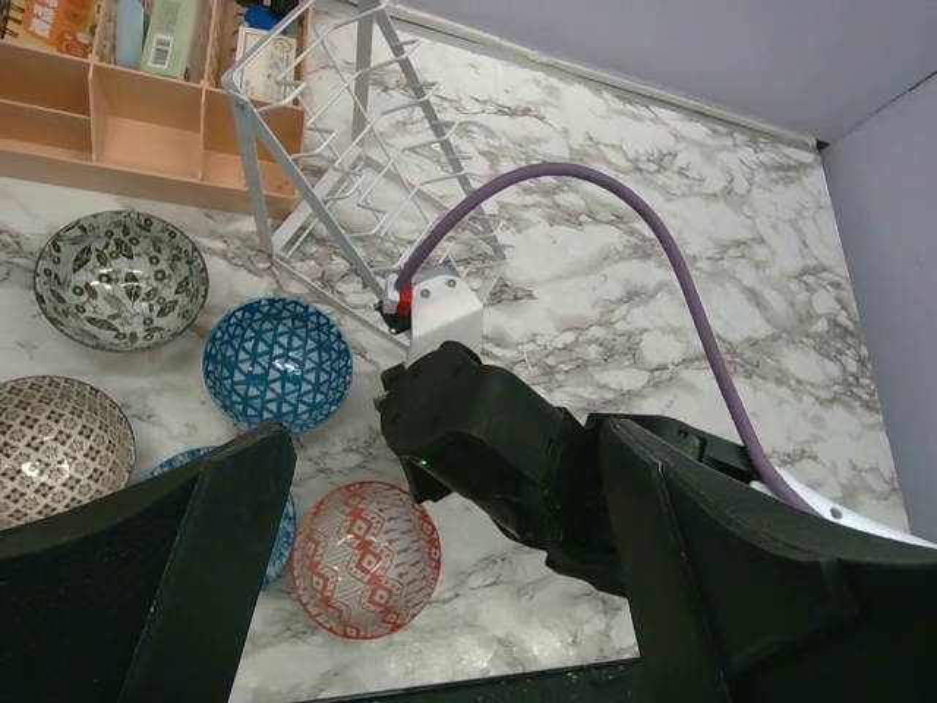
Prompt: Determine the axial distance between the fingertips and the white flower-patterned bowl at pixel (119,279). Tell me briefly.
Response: 27.9 cm.

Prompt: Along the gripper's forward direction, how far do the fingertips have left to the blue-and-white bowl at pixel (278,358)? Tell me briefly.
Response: 24.0 cm from the fingertips.

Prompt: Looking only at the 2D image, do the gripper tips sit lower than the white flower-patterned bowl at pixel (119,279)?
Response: Yes.

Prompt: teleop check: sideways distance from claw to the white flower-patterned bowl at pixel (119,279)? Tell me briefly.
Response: For the white flower-patterned bowl at pixel (119,279): 28.8 cm left.

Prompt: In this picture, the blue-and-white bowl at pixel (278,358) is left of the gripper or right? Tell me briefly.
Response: From what I can see, left.

